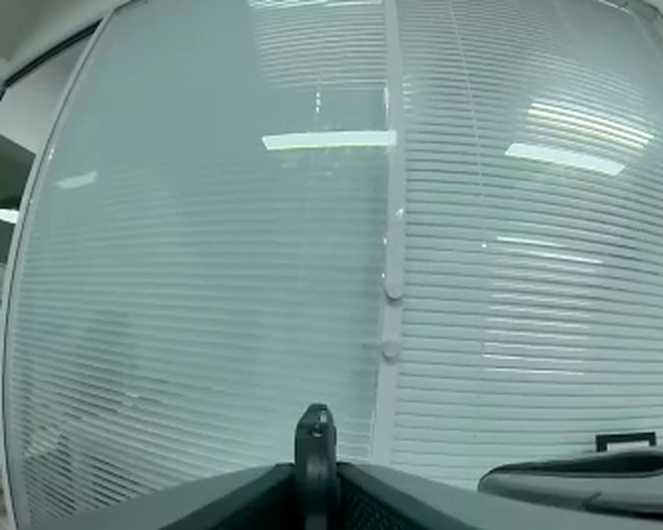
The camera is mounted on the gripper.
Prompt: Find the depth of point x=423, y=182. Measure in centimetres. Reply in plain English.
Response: 56.6cm.

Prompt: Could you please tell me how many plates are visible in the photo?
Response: There are no plates visible in the photo.

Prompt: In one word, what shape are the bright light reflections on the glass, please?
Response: Rectangular

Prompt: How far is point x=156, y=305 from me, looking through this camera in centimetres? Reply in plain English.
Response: It's roughly 57.1cm from the lens.

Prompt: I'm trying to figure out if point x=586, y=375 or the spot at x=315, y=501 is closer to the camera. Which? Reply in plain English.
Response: That would be the spot at x=315, y=501.

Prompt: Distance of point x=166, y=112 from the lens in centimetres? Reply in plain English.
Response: 69.3cm, roughly.

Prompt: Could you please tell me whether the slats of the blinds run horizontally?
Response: Yes, the slats of the blinds run horizontally.

